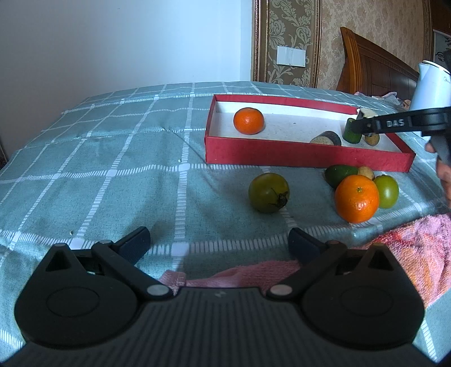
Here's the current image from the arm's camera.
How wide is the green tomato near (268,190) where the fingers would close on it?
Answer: 34 mm.
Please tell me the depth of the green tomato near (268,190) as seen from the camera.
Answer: 164 mm.
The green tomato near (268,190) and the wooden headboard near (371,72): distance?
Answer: 1455 mm.
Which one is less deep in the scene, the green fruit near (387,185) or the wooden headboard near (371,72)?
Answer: The green fruit.
